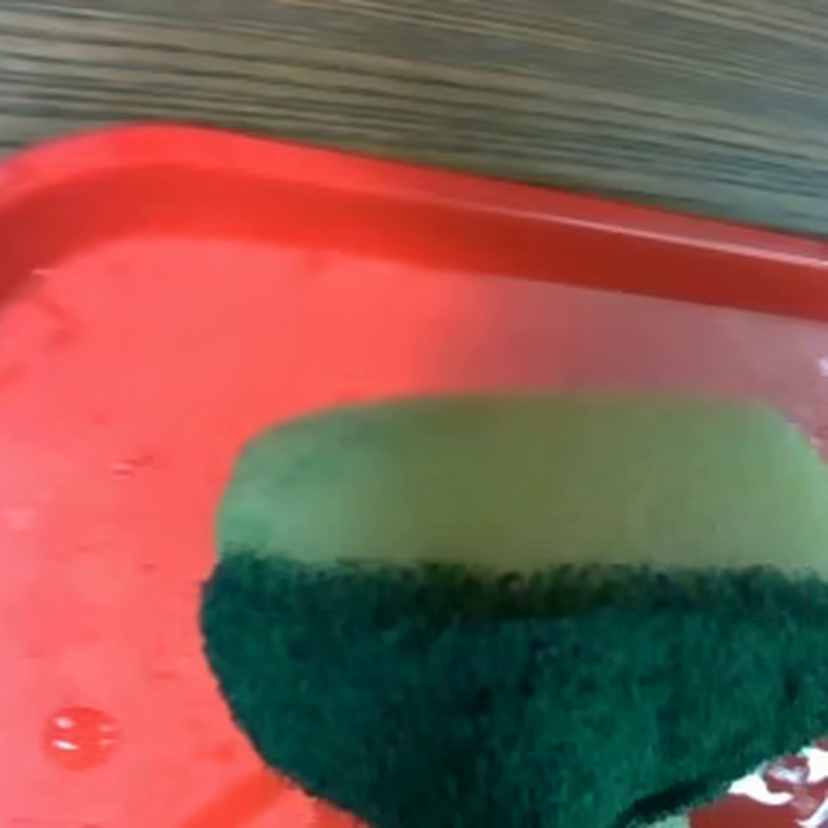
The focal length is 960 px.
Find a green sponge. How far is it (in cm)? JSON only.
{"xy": [550, 612], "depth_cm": 6.9}
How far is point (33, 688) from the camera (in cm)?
16.2
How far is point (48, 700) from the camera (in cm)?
16.4
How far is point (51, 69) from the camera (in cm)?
13.6
